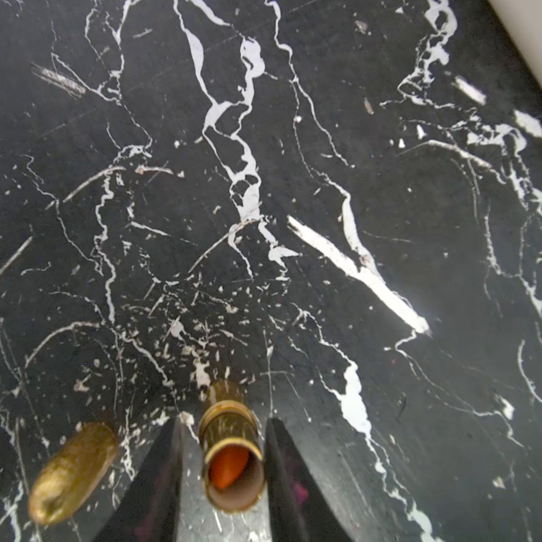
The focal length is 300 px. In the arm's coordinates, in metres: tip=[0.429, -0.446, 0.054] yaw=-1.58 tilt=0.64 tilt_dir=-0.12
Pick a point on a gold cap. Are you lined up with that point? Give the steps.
Gold cap: at (71, 474)
Spot straight below the gripper: (228, 436)
Offset right in the picture ≈ -0.050 m
Offset up in the picture ≈ -0.013 m
Picture right, in the arm's axes = (cos(yaw), sin(yaw)) = (cos(-1.58), sin(-1.58)) = (-0.009, -1.000)
Picture up, in the arm's axes = (-sin(yaw), cos(yaw)) = (1.000, -0.009)
Move = offset right × picture right + offset up × picture up = -0.050 × (-0.009, -1.000) + (-0.013) × (1.000, -0.009) = (-0.013, 0.050) m
Goal = tip + move = (0.429, -0.446) + (-0.013, 0.050) = (0.416, -0.396) m
Length of the move = √((-0.013)² + 0.050²) = 0.052 m
Lined up (within 0.02 m)? 0.052 ≥ 0.02, so no
